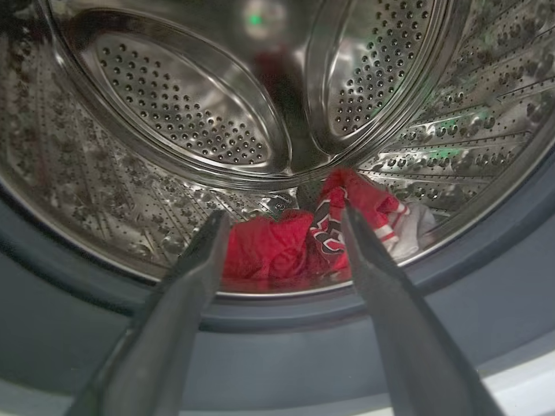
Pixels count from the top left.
Could you estimate how much farther the point at (467, 208) is from the camera than the point at (299, 396), in cm? Leave out the unit.
5.8
Could you estimate how far the point at (252, 336) is from the camera, in cm? Leave out the unit.
20.1
Depth estimate for the point at (549, 222), please. Measure in cm. Leave out the unit.
16.7
Tell me the distance between the point at (467, 208) and the point at (252, 336). Measure in cm. Leave out the unit.
20.0
The point at (290, 358) — depth, in cm? Leave out the unit.
19.4
What's the depth of the point at (287, 349) in this frame, in cm? Leave out the unit.
19.9
Estimate the camera's range to the point at (450, 280). Measure in cm. Leave out the unit.
20.7
